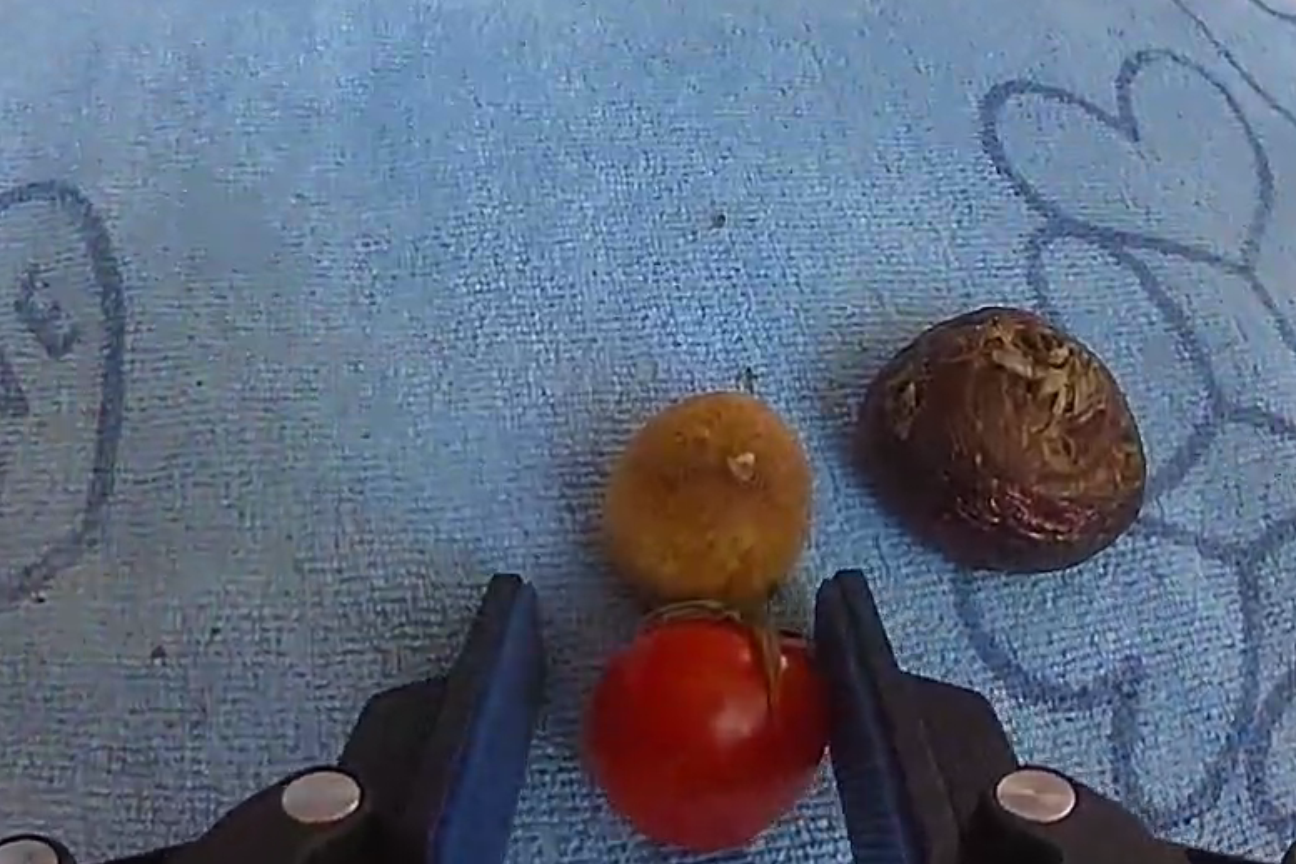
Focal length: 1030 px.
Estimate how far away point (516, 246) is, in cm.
15.9
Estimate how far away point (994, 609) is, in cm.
13.3
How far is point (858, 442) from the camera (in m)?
0.14
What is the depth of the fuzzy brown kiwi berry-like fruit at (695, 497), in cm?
12.3
